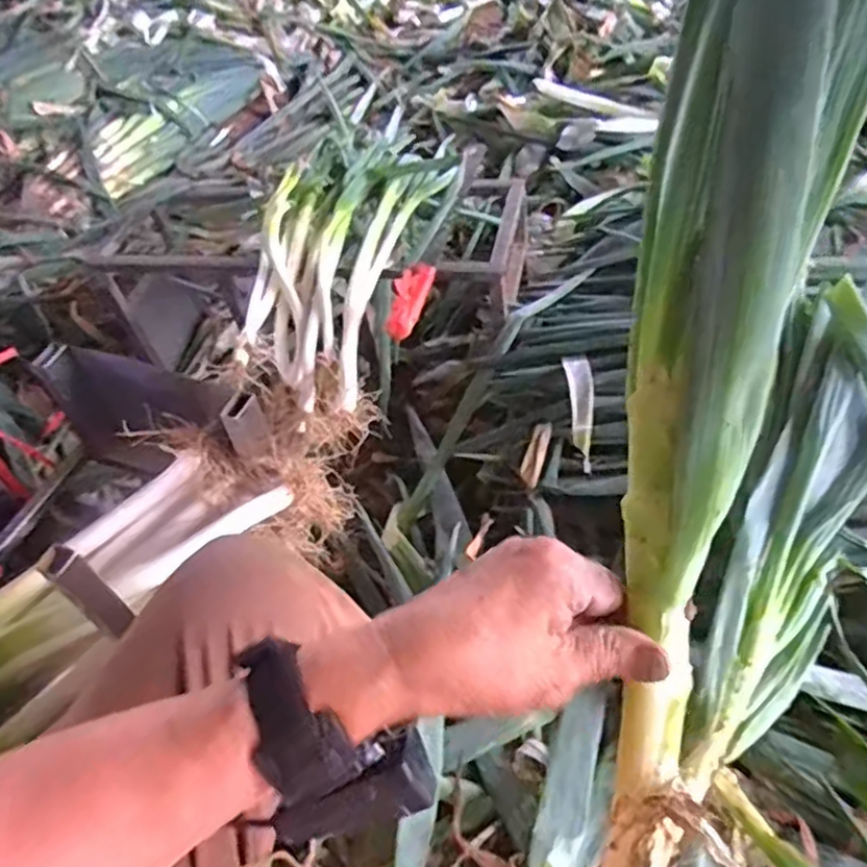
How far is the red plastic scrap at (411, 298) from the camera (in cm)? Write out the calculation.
Edge pixels: (423, 263), (392, 340)
Physical span ≈ 10.4 cm
Span in the image = √((423 - 392)² + (340 - 263)²) = 83 px
Focal length ≈ 710 px
Distance from the camera = focal length × physical span / span in the image = 710 × 10.4 / 83 = 89.0 cm
